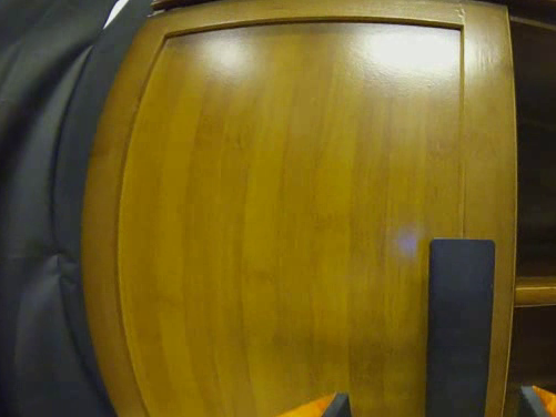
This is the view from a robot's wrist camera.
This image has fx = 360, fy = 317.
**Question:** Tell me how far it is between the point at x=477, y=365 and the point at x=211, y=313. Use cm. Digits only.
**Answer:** 15

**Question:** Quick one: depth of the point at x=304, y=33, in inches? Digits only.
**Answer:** 8

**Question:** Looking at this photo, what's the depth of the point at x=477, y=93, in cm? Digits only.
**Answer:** 18

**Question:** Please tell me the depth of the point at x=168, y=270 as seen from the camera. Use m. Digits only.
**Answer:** 0.22

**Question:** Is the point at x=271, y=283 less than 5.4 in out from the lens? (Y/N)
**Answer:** N

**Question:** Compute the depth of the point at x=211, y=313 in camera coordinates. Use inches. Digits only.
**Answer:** 8

